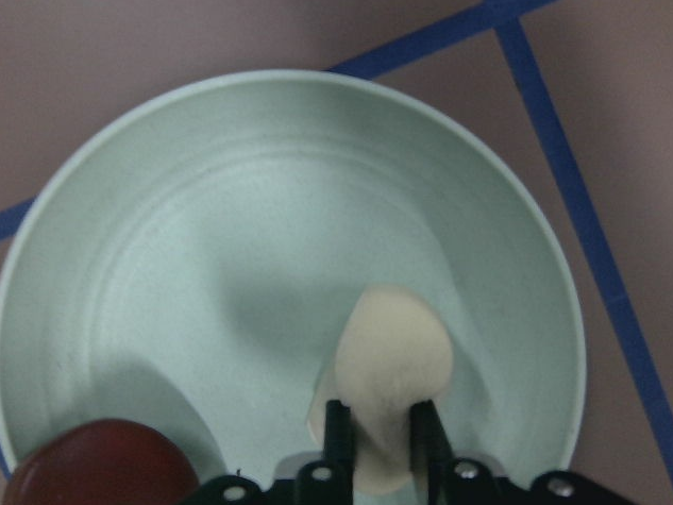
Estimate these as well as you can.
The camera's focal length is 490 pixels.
Give me the range from the camera to the point at (393, 453). Reply in plain English.
15.7 centimeters or so.
Is the point at (136, 358) less than 10 centimeters away from where the picture was taken? Yes or no?
no
the point at (125, 350) or the point at (60, 174) nearer to camera
Reply in plain English.
The point at (60, 174).
Between the point at (393, 453) and the point at (136, 358), how far is it? Reply in plain English.
That's roughly 10.0 centimeters.
Report the point-to-point distance between the point at (125, 350) and the point at (468, 32). Reply in plain English.
That's roughly 17.3 centimeters.
What's the range from the camera to the point at (625, 310)? Reply in plain English.
Looks like 18.8 centimeters.
How far is the point at (608, 147) located from the point at (60, 174)? Reply in plain English.
Roughly 19.4 centimeters in a straight line.
From where this photo was taken, how far away is the point at (468, 32)? Reply in plain English.
The depth is 18.1 centimeters.
